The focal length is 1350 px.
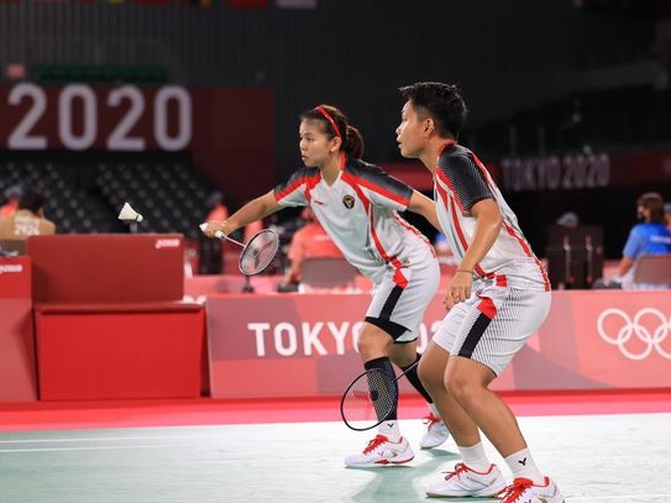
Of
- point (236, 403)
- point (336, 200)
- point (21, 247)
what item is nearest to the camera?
point (336, 200)

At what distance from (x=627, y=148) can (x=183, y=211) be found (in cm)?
933

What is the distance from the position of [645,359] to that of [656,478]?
4580 mm

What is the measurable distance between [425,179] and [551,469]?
76.7ft

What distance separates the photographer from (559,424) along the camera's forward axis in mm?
9024

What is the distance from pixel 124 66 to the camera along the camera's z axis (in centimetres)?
2802

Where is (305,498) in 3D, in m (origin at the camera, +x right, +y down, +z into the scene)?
(-0.14, 1.14, 6.24)

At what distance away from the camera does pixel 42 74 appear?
1083 inches

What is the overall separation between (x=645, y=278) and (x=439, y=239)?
4460 millimetres

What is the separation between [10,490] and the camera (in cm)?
660

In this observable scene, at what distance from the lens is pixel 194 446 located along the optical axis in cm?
810

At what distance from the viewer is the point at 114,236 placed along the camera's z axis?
10.8 metres

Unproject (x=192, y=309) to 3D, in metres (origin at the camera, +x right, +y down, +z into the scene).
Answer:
(-1.14, 0.46, 10.75)

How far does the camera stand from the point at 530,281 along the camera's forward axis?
5.81m

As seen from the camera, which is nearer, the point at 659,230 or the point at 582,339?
the point at 582,339

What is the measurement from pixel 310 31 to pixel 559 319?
2262 cm

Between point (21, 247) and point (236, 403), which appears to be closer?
point (236, 403)

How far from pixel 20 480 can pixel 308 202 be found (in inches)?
85.9

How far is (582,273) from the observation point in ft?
57.5

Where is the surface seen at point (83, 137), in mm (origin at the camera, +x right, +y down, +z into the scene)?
(-5083, -2293, 27337)

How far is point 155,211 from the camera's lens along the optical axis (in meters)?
27.6

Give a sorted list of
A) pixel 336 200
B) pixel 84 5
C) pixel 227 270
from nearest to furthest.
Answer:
pixel 336 200 → pixel 227 270 → pixel 84 5

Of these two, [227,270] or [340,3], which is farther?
[340,3]
